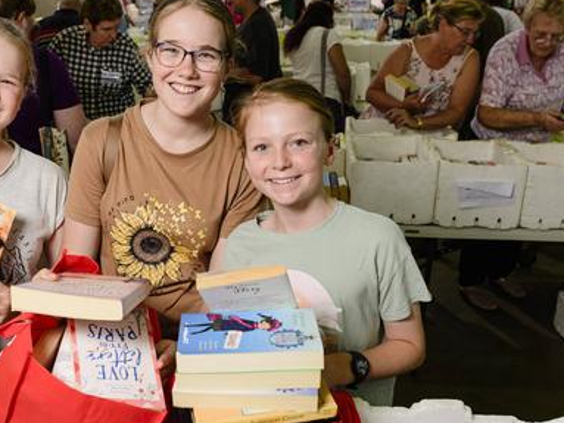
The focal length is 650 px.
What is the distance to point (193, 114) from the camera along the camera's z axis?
147 cm

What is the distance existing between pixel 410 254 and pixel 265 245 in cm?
31

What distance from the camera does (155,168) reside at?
4.93 feet

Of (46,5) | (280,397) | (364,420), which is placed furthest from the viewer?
(46,5)

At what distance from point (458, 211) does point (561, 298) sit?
1029 mm

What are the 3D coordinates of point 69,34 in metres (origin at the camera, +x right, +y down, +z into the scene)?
(-1.13, -0.94, 3.37)

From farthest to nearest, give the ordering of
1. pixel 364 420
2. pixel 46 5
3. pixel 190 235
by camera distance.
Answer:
pixel 46 5, pixel 190 235, pixel 364 420

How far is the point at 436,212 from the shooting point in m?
3.14

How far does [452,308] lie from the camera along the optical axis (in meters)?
3.99

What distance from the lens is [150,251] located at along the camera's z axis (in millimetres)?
1549

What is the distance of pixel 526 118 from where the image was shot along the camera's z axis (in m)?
3.43

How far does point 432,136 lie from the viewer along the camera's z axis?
3.52 metres

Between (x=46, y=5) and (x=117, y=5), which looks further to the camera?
(x=46, y=5)

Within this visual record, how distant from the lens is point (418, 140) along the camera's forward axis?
131 inches

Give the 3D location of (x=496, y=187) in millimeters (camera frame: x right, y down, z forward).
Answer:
(972, -106, 3077)

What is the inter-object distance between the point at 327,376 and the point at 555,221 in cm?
231

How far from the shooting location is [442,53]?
3.45 m

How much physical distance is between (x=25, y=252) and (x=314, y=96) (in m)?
0.77

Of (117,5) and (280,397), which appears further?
(117,5)

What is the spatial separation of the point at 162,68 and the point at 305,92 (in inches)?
12.7

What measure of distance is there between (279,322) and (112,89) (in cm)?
271

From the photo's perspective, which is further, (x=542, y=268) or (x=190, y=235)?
(x=542, y=268)

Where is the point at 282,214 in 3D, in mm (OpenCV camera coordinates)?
(-2, 7, 1456)
